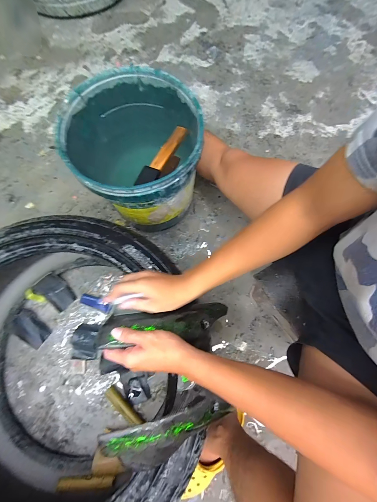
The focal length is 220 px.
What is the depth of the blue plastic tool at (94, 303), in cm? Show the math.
Opposite edges: (81, 296), (111, 309)
Actual size parallel to the image plane ≈ 10.3 cm
Apparent size = √((111 − 81)² + (309 − 296)²) = 33 px
Depth = focal length × actual size / apparent size = 220 × 10.3 / 33 = 68.7 cm
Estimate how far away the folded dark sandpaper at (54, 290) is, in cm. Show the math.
Opposite edges: (42, 278), (69, 305)
Actual size parallel to the image plane ≈ 11.7 cm
Apparent size = √((69 − 42)² + (305 − 278)²) = 38 px
Depth = focal length × actual size / apparent size = 220 × 11.7 / 38 = 67.7 cm
